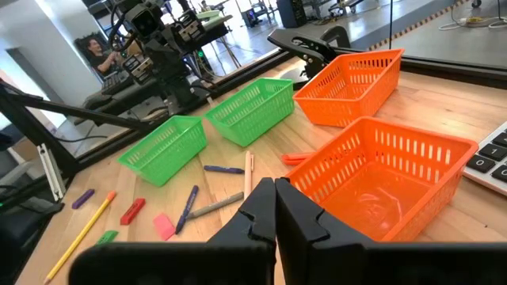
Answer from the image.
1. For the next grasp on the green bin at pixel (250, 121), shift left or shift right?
left
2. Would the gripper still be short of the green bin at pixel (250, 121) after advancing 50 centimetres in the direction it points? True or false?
false
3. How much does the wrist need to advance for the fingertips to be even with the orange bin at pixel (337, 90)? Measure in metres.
about 0.369 metres
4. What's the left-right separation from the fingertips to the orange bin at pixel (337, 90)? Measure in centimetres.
14.2 centimetres to the right
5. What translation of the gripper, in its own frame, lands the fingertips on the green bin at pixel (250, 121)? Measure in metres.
0.013 metres to the left / 0.058 metres down / 0.318 metres forward
